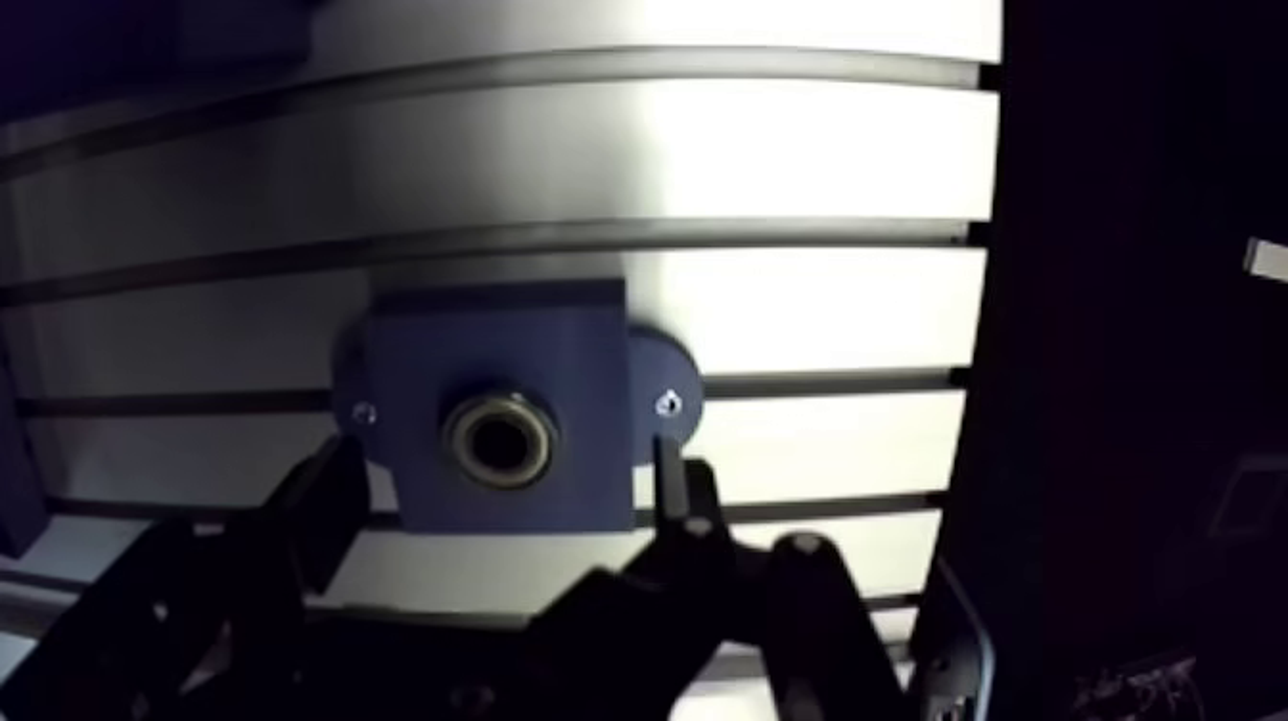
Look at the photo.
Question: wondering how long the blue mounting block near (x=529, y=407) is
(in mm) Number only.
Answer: 117

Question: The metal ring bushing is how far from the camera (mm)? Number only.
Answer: 208

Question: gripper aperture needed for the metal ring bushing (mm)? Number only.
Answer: 32

